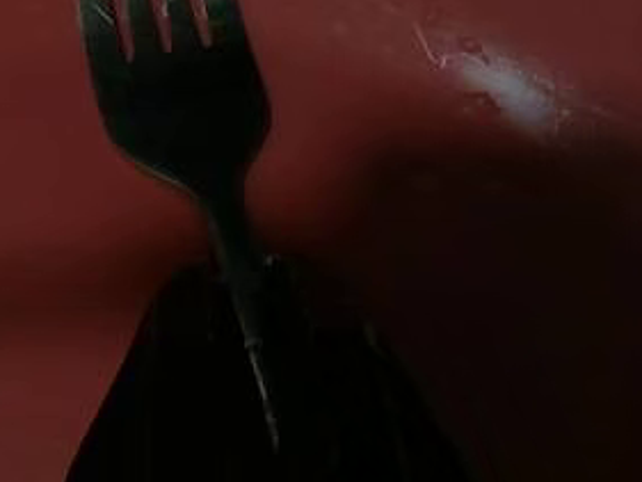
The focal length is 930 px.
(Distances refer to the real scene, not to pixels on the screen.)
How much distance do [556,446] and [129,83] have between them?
63 mm

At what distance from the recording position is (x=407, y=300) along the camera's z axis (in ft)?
0.373

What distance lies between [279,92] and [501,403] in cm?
4.4

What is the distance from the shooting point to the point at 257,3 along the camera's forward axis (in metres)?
0.113

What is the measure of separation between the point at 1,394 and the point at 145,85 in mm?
39

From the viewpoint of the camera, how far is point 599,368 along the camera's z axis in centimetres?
11.3

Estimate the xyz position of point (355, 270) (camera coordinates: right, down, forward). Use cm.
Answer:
(0.4, 0.3, 11.3)

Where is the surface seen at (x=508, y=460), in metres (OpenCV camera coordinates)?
(0.020, 0.024, 0.110)

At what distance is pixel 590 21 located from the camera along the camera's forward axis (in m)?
0.119

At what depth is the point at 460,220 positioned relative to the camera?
0.117m

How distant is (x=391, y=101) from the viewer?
11.8 cm

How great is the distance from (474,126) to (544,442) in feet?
0.123

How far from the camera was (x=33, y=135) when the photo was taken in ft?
0.359

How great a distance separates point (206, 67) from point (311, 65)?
0.013 m

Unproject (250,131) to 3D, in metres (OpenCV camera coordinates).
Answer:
(-0.009, -0.013, 0.112)

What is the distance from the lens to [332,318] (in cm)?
11.1

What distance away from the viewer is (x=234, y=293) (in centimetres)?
9.7
